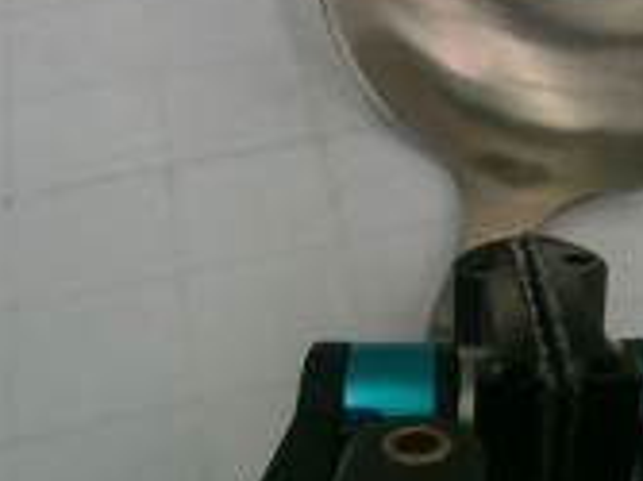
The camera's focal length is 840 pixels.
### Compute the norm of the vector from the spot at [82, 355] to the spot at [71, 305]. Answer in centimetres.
0.8 cm

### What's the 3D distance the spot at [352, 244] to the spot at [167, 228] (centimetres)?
That's roughly 2.8 cm.

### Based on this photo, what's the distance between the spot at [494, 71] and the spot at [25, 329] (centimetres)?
roughly 7.4 cm

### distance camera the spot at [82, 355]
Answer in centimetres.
Somewhere near 11.9 cm.

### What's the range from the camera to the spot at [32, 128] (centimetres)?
I'd estimate 14.1 cm.

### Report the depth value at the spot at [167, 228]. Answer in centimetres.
Roughly 12.8 cm from the viewpoint.

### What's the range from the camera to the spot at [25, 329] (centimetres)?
About 12.2 cm from the camera.

